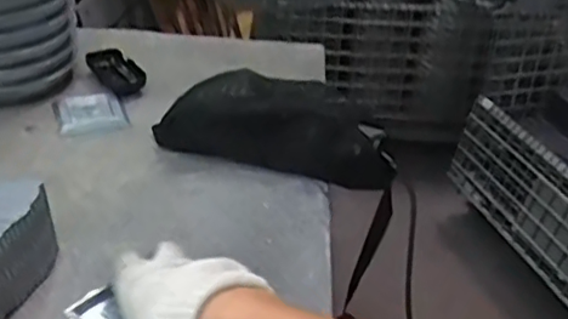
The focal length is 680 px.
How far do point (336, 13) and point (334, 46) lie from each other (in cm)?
11.7

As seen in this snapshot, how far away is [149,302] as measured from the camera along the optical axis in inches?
17.67

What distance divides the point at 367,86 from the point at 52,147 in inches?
66.67

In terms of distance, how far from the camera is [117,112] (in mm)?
882

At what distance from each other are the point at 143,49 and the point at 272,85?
13.33 inches

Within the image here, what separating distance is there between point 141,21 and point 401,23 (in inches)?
35.75

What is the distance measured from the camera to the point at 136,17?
7.928 ft

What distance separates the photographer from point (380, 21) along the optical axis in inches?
88.51

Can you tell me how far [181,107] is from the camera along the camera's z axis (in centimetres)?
83.3

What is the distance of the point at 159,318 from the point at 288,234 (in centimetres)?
28.2

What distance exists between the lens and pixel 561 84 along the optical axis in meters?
2.04

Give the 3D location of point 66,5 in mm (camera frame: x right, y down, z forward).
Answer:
(-302, -213, 934)

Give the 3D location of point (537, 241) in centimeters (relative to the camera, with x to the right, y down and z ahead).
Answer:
(60.1, 19.6, 161.6)

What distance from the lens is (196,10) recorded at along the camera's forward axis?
8.925 ft

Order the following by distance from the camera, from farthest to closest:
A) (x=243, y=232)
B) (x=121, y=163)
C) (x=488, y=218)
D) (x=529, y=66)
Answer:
(x=529, y=66)
(x=488, y=218)
(x=121, y=163)
(x=243, y=232)

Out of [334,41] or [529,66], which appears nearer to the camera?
[529,66]

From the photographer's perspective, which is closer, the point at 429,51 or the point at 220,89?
the point at 220,89

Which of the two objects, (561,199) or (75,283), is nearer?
(75,283)

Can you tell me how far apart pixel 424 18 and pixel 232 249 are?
178.7cm

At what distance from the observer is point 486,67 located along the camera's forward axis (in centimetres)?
217.8

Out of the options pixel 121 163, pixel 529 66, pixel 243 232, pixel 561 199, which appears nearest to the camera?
pixel 243 232

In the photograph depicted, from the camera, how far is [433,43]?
229.4 cm

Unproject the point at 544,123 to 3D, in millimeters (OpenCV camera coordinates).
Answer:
(768, -107, 2007)
